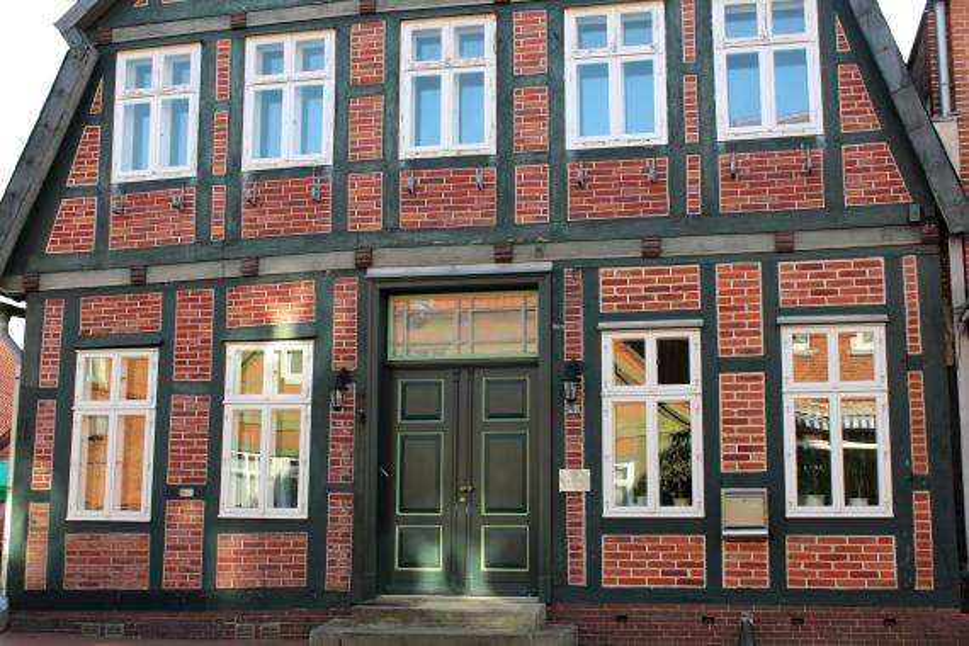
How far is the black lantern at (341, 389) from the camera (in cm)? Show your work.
Edges: (347, 367), (334, 410)
Physical span: about 42.4 cm
Span in pixels = sqrt((347 - 334)^2 + (410 - 367)^2) = 45 px
Focal length: about 1190 px
Depth = focal length * physical span / span in pixels = 1190 * 42.4 / 45 = 1121.2 cm
